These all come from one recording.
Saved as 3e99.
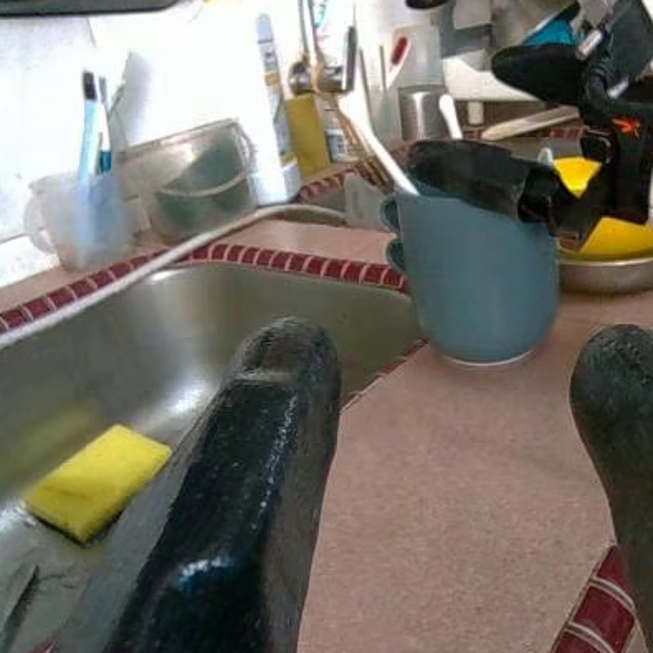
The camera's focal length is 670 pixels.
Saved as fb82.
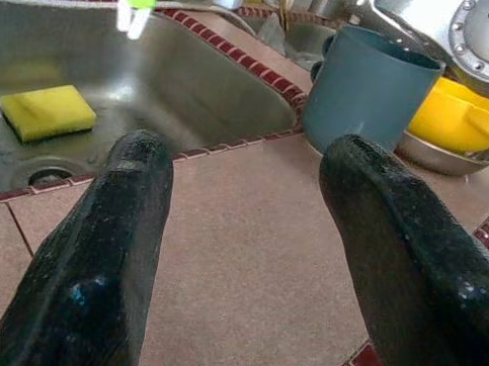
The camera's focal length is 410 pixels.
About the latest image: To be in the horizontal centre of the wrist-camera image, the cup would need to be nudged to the left.
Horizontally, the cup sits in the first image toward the right.
